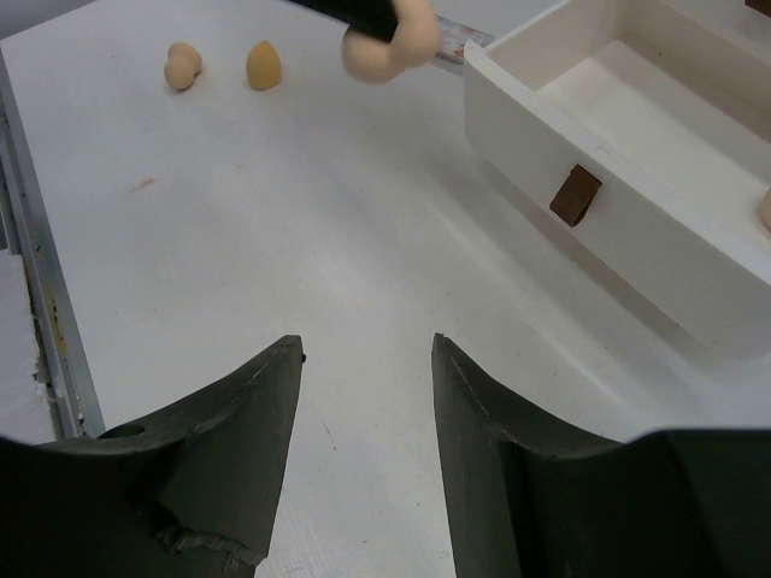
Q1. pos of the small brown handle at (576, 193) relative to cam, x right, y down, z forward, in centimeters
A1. (11.8, -6.4, 29.0)

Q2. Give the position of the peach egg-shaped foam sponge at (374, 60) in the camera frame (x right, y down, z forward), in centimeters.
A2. (-0.6, -12.4, 24.6)

